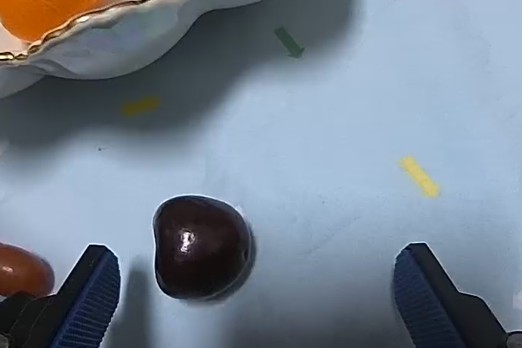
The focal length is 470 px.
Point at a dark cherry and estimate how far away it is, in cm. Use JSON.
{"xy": [202, 247], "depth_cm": 11.9}
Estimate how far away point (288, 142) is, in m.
0.151
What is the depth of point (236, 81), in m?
0.164
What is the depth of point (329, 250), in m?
0.133
